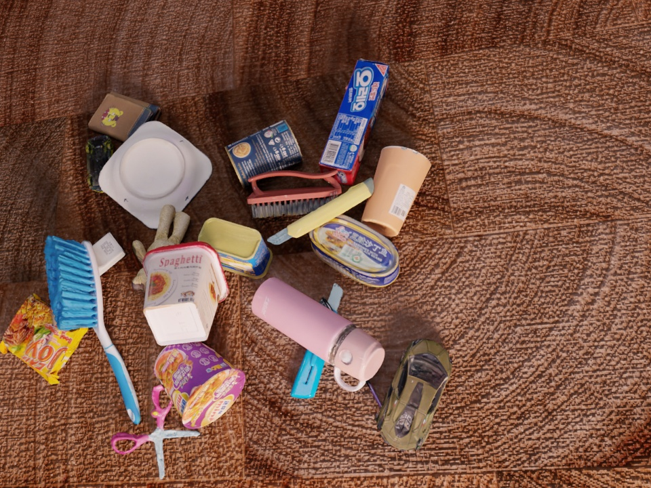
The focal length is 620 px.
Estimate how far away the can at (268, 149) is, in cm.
102.3
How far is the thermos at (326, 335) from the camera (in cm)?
88.4
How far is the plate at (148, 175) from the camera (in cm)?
106.6
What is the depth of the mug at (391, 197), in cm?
95.0
